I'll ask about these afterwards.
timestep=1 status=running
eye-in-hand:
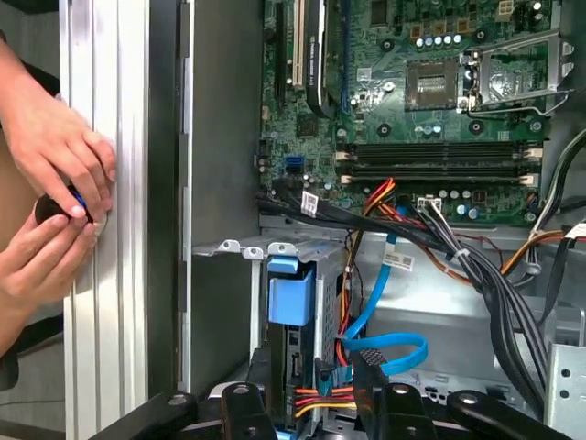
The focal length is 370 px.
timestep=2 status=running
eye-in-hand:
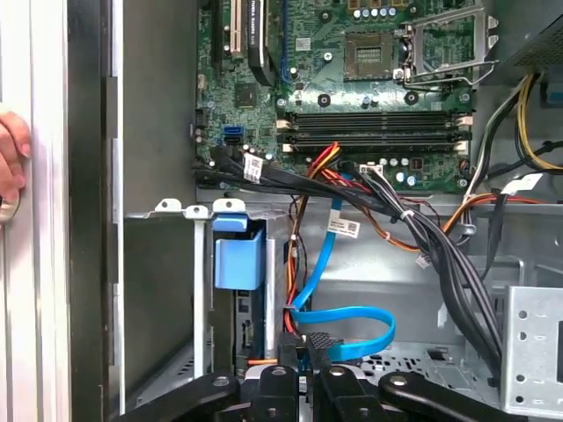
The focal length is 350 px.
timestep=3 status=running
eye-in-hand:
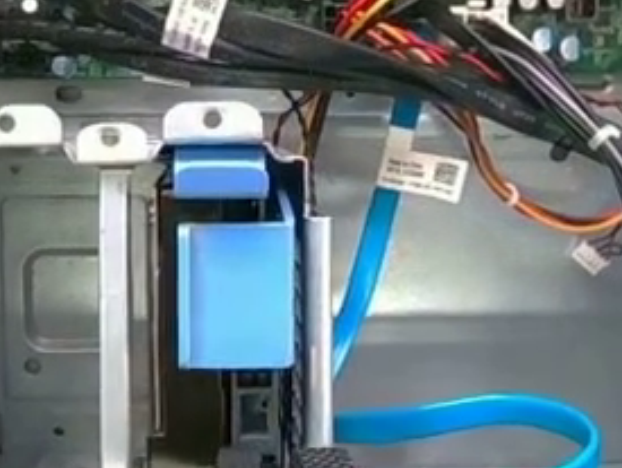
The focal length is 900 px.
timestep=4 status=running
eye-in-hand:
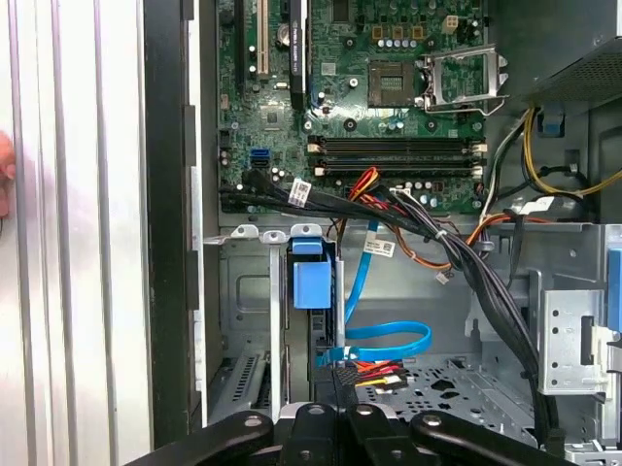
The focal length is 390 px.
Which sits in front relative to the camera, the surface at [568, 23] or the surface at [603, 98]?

the surface at [568, 23]

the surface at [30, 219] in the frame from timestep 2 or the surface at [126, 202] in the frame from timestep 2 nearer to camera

the surface at [126, 202] in the frame from timestep 2

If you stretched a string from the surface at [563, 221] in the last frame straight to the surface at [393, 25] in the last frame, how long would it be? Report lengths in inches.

9.2 inches

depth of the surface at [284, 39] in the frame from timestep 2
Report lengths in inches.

12.1 inches

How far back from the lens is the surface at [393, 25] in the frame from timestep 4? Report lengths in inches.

13.8 inches

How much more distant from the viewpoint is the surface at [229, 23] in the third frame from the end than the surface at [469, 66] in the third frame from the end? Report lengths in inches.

1.6 inches

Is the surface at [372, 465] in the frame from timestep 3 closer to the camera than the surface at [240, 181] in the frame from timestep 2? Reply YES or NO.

NO

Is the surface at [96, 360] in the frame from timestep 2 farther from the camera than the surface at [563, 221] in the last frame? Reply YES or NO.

NO

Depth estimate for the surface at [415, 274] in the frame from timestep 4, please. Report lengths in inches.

14.8 inches

